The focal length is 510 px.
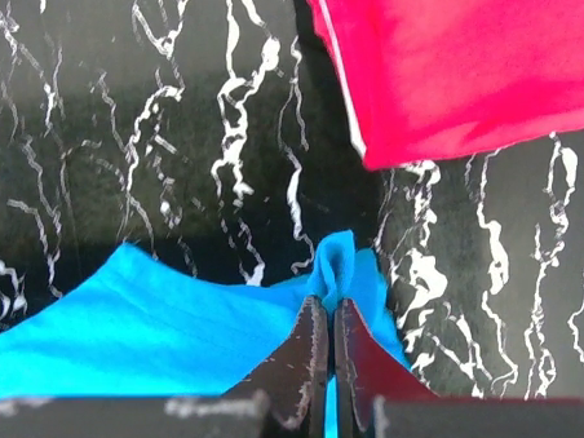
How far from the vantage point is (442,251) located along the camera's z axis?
360 mm

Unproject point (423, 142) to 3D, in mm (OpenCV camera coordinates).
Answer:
(73, -42, 278)

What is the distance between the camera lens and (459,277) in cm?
36.0

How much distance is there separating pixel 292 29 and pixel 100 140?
0.513ft

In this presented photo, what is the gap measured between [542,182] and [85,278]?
0.339m

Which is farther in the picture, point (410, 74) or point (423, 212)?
point (423, 212)

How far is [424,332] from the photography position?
36.5 centimetres

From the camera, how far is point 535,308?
0.357m

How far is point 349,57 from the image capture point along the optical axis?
30.1 cm

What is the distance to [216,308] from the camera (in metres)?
0.352

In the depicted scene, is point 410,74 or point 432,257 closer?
point 410,74

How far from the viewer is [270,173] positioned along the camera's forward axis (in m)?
0.365

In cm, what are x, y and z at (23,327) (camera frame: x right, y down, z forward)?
(-19.6, 8.0, 38.4)

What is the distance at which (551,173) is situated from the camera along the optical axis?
0.349 m

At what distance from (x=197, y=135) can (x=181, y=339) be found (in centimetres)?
14.5

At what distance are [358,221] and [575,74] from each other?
17.4cm

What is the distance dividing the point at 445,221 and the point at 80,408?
0.346m

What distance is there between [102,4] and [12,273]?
0.665ft

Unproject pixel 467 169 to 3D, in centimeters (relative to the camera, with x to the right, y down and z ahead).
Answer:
(12.5, -3.5, 35.4)

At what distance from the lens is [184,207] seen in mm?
372
